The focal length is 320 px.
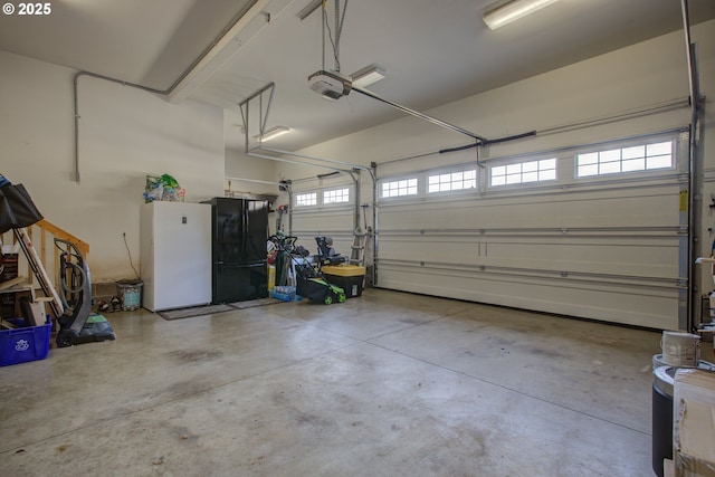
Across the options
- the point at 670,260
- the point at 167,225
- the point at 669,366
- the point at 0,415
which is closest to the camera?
the point at 669,366

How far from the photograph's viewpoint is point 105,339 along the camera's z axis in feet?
11.8

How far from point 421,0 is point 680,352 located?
369cm

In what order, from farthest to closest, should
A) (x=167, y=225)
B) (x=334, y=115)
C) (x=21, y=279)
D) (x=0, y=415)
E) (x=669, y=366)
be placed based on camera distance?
(x=334, y=115) > (x=167, y=225) > (x=21, y=279) > (x=0, y=415) > (x=669, y=366)

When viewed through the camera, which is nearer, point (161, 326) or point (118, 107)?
point (161, 326)

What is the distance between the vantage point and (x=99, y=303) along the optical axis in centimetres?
486

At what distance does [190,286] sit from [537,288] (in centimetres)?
548

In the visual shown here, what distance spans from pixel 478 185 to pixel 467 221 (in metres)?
0.66

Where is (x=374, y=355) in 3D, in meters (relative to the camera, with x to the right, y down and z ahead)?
(0.17, 1.17, 3.21)

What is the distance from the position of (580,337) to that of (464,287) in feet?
7.20

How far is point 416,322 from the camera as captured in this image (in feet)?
14.7

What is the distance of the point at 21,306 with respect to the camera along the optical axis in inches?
119

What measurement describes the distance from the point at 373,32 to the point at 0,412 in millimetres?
4832

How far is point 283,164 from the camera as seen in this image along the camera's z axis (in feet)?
33.2

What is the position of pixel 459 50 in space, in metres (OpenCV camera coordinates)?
(1.37, -2.52, 4.31)

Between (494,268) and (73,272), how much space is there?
20.7ft

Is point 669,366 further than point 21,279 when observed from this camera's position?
No

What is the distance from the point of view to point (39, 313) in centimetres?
309

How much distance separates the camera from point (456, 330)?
4.11 meters

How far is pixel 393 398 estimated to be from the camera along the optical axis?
7.80 ft

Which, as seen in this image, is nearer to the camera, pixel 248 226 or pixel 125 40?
pixel 125 40

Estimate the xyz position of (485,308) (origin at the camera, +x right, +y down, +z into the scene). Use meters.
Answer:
(2.11, 1.16, 5.32)

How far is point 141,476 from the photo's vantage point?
5.21 ft
